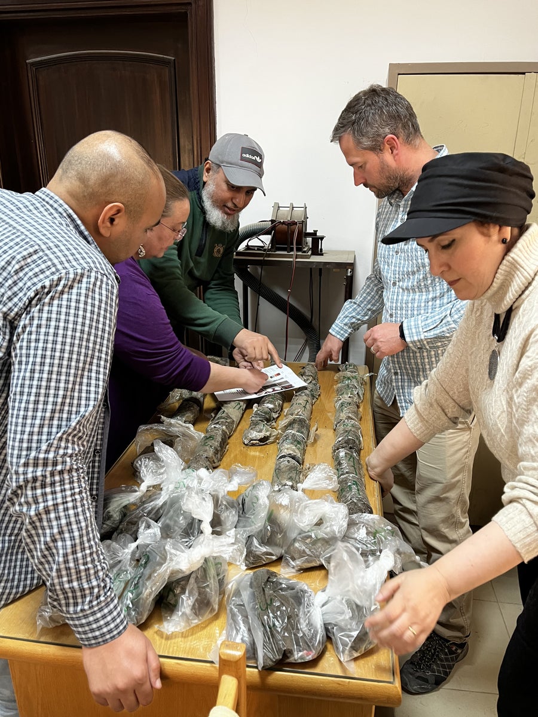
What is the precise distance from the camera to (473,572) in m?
0.82

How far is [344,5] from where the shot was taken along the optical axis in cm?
255

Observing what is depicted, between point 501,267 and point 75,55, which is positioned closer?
point 501,267

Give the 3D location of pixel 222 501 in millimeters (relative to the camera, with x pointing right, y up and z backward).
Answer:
(-109, -332, -1201)

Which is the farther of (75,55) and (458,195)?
(75,55)

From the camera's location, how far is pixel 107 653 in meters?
0.83

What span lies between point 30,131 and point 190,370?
2406 millimetres

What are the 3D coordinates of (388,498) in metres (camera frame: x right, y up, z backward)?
(0.67, -0.79, -2.89)

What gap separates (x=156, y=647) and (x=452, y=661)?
4.70 ft

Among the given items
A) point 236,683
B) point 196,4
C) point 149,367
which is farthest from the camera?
point 196,4

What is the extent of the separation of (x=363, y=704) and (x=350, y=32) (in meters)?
2.81

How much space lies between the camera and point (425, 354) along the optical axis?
5.87ft

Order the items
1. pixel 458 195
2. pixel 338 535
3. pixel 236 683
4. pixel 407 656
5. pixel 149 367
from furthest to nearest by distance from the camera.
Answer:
pixel 407 656 > pixel 149 367 > pixel 338 535 > pixel 458 195 > pixel 236 683

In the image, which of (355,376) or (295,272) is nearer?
(355,376)

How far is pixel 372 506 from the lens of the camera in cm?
130

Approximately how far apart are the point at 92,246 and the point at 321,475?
32.5 inches

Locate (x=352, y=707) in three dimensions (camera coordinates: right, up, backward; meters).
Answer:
(0.15, -0.64, -0.95)

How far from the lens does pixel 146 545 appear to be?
3.44 ft

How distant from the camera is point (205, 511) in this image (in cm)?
110

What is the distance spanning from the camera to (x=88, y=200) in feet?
3.11

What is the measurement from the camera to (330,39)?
2.61m

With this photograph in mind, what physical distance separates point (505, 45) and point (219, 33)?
1421 mm

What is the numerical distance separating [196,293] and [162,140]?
95cm
